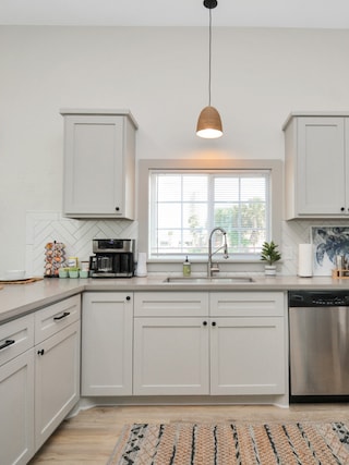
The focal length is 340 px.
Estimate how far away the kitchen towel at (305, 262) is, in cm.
297.7
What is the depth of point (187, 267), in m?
3.122
